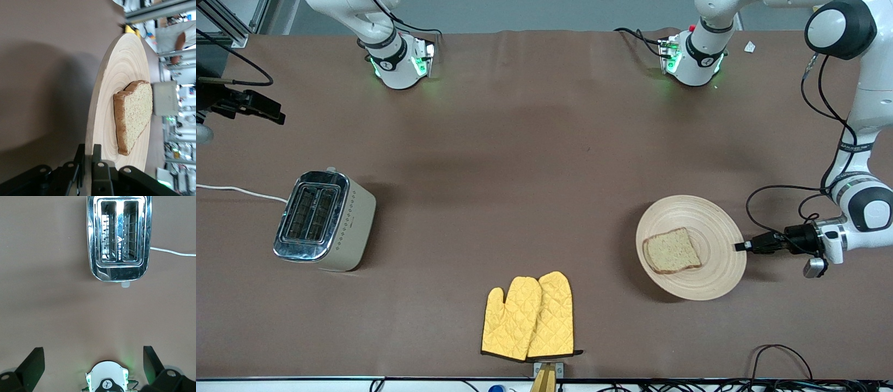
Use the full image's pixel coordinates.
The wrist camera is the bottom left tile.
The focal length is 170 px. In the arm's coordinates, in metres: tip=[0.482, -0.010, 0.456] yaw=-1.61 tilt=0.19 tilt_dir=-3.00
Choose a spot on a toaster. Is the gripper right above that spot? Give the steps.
Toaster: at (118, 231)
Spot straight below the gripper: (96, 267)
Offset right in the image ≈ 0.057 m
Offset up in the image ≈ 0.116 m
Image right, in the arm's axes = (cos(yaw), sin(yaw)) = (cos(-1.61), sin(-1.61)) = (-0.039, -0.999)
Image up, in the arm's axes = (-sin(yaw), cos(yaw)) = (0.999, -0.039)
Move = offset right × image right + offset up × image up = 0.057 × (-0.039, -0.999) + 0.116 × (0.999, -0.039) = (0.114, -0.061) m
Target = tip + move = (0.482, -0.010) + (0.114, -0.061) = (0.596, -0.071) m
Distance to move = √(0.114² + (-0.061)²) = 0.129 m
Lined up (within 0.02 m)? 0.129 ≥ 0.02, so no
